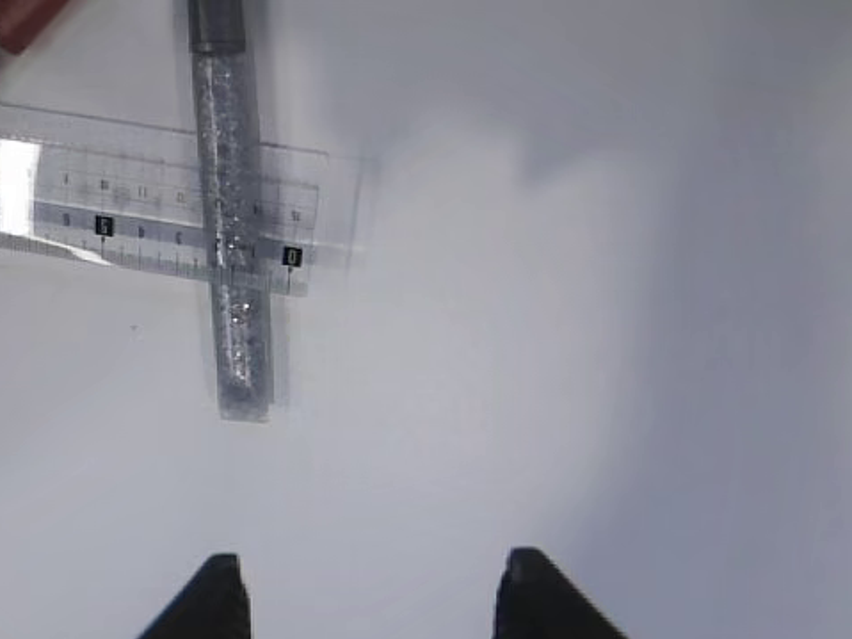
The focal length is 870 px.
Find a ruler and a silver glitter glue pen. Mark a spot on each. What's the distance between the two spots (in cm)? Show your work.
Ruler: at (18, 178), depth ≈ 22.8 cm
Silver glitter glue pen: at (223, 72), depth ≈ 21.5 cm
Offset in the image plane ≈ 6.0 cm
Depth offset = 22.8 - 21.5 = 1.3 cm
Total distance = √(offset in the image plane² + depth offset²) = √(6.0² + 1.3²) = 6.1 cm
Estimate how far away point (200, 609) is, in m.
0.099
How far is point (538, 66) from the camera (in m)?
0.217
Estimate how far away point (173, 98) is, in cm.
22.9
